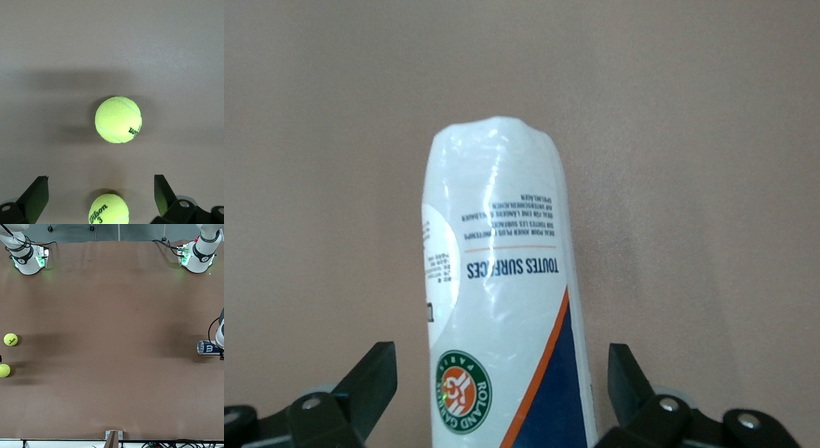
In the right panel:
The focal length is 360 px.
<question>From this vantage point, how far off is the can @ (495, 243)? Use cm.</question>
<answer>Looks like 14.8 cm.</answer>
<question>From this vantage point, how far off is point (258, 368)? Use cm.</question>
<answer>Looks like 23.5 cm.</answer>
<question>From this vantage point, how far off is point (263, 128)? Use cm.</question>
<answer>Looks like 27.6 cm.</answer>
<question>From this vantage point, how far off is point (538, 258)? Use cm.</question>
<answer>Looks like 15.0 cm.</answer>
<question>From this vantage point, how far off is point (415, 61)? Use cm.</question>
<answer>Looks like 26.4 cm.</answer>
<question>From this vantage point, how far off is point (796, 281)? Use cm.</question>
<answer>Looks like 19.2 cm.</answer>
